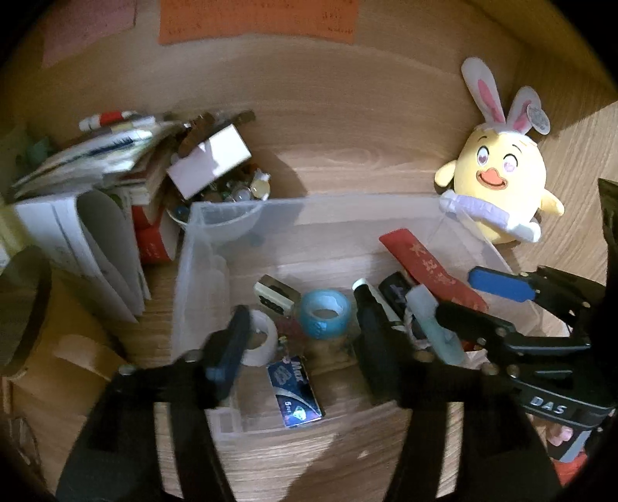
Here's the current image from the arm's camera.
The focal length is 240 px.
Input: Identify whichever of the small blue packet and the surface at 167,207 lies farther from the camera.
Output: surface at 167,207
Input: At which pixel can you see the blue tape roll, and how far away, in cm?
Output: 325,313, 18.0 centimetres
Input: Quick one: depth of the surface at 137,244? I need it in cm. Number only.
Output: 17.9
